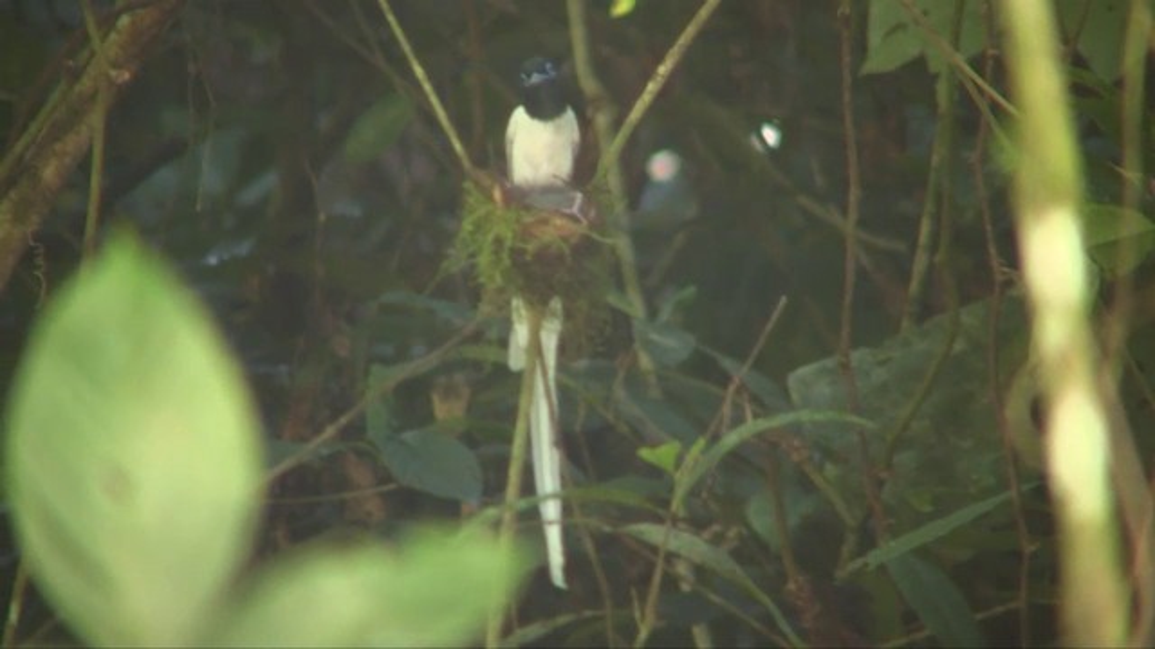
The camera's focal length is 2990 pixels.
[request] What's the sunlit leaf @ (432, 464)'s width, in metres? Number only.
[reply] 0.04
[request] Please tell me how long the sunlit leaf @ (432, 464) is. (in metres) Number only.
[reply] 0.07
[request] What's the minimum gripper opening that fits around the moss-covered nest @ (535, 258), in metres? Number only.
[reply] 0.10
[request] What is the true 3D distance from the moss-covered nest @ (535, 258) to the sunlit leaf @ (432, 464), in metres? Number only.
[reply] 0.27
